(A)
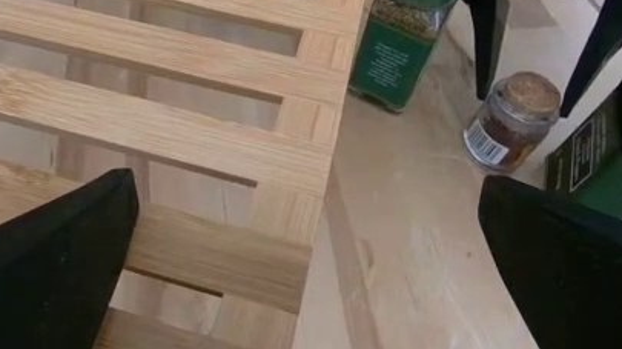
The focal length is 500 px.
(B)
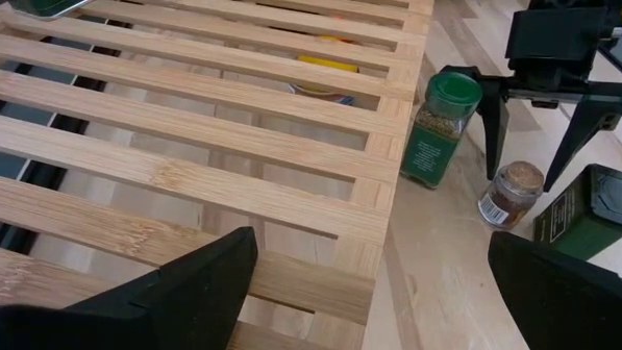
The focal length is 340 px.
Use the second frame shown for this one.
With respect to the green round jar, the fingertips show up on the left side of the frame.
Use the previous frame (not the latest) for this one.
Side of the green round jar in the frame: right.
